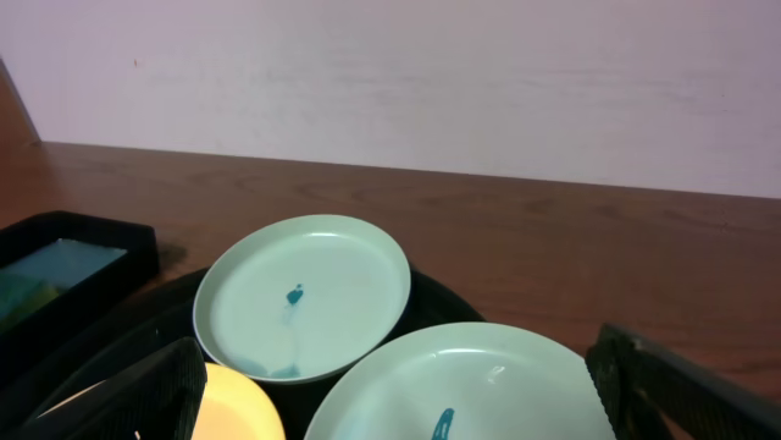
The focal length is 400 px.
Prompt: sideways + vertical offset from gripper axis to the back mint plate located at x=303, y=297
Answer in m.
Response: 0.076 m left; 0.140 m down

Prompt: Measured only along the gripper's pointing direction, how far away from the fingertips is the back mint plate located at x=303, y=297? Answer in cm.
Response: around 22.1 cm

